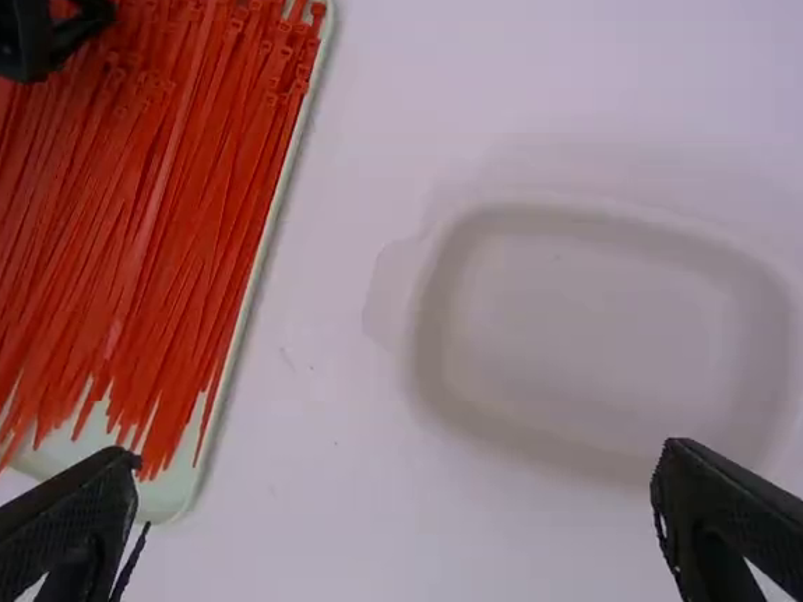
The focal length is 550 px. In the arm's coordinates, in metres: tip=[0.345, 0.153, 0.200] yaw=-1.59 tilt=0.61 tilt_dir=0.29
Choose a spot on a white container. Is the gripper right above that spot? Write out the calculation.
White container: at (602, 337)
Where the gripper would land: (482, 382)
Gap right in the image ≈ 0.069 m
Gap up in the image ≈ 0.025 m
Image right, in the arm's axes = (cos(yaw), sin(yaw)) = (cos(-1.59), sin(-1.59)) = (-0.019, -1.000)
Image up, in the arm's axes = (-sin(yaw), cos(yaw)) = (1.000, -0.019)
Move = gap right × image right + gap up × image up = 0.069 × (-0.019, -1.000) + 0.025 × (1.000, -0.019) = (0.024, -0.069) m
New position = tip + move = (0.345, 0.153) + (0.024, -0.069) = (0.369, 0.084) m
Distance to move = √(0.024² + (-0.069)²) = 0.073 m
Lined up (within 0.02 m)? 0.073 ≥ 0.02, so no
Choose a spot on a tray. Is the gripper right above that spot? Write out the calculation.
Tray: at (166, 493)
Where the gripper would land: (482, 382)
Gap right in the image ≈ -0.207 m
Gap up in the image ≈ -0.074 m
Image right, in the arm's axes = (cos(yaw), sin(yaw)) = (cos(-1.59), sin(-1.59)) = (-0.019, -1.000)
Image up, in the arm's axes = (-sin(yaw), cos(yaw)) = (1.000, -0.019)
Move = gap right × image right + gap up × image up = -0.207 × (-0.019, -1.000) + (-0.074) × (1.000, -0.019) = (-0.070, 0.208) m
New position = tip + move = (0.345, 0.153) + (-0.070, 0.208) = (0.275, 0.361) m
Distance to move = √((-0.070)² + 0.208²) = 0.219 m
Lined up (within 0.02 m)? 0.219 ≥ 0.02, so no
